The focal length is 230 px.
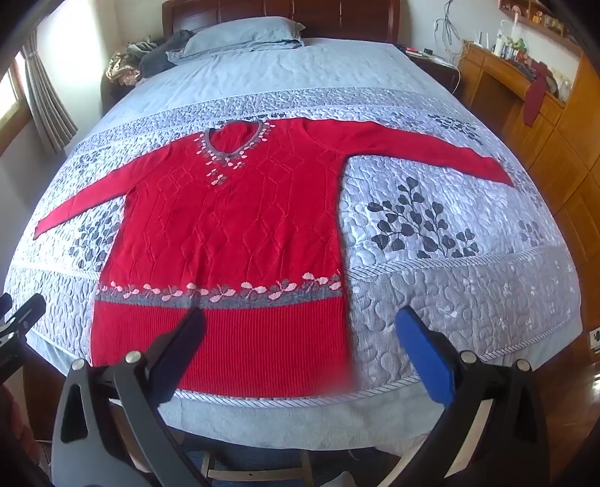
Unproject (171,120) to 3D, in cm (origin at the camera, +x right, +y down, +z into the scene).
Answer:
(-41.9, -40.9, 58.4)

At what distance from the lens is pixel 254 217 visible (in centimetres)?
34.5

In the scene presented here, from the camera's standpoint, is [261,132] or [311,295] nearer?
[311,295]

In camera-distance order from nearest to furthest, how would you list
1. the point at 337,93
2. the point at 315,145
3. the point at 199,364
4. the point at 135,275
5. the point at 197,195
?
the point at 199,364, the point at 135,275, the point at 197,195, the point at 315,145, the point at 337,93

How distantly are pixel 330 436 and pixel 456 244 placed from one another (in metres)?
0.33

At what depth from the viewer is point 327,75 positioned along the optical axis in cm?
69.9

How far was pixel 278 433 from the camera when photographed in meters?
0.21

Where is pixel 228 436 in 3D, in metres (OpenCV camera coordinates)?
(-0.090, 0.239, 0.204)

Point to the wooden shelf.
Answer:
(542, 28)

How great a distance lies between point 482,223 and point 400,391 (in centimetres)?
31.3

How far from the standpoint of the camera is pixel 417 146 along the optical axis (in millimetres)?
425

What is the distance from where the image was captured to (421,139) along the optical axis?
1.444ft

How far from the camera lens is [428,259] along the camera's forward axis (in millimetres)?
293

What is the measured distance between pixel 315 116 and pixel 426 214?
0.38 meters

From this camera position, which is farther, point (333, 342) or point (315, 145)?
point (315, 145)

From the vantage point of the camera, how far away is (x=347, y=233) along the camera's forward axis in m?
0.32

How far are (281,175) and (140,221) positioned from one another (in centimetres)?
28.2

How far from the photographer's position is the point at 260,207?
0.36 m
